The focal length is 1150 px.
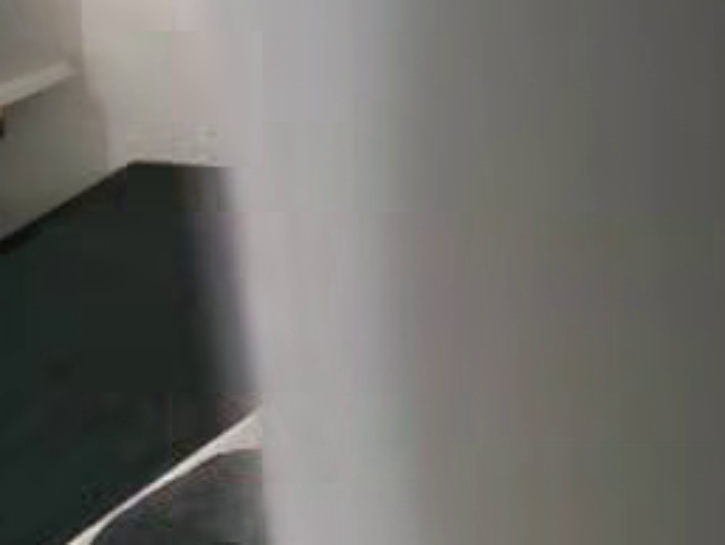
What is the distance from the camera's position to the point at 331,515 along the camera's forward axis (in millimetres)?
77

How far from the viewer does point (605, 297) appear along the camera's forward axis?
6.2cm

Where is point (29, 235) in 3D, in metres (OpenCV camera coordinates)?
(-0.242, -0.025, 0.898)

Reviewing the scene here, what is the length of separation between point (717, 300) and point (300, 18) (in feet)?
0.14

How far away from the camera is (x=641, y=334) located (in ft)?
0.20

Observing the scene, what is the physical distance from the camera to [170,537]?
0.277 ft

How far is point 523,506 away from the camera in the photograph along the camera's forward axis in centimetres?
6.8

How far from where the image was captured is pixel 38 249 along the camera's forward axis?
871mm

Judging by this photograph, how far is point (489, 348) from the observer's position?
67mm

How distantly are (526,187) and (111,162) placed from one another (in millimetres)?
905

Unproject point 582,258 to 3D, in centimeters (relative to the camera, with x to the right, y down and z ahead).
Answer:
(1.2, -0.1, 6.2)

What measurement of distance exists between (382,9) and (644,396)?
3.2cm

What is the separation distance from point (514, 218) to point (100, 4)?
87.1 centimetres

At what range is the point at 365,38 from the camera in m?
0.08

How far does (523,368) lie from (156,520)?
1.39 inches

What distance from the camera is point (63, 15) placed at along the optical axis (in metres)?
0.90

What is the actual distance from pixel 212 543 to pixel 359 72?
1.36 inches

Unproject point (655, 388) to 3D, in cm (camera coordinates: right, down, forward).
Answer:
(1.6, 0.6, 6.1)
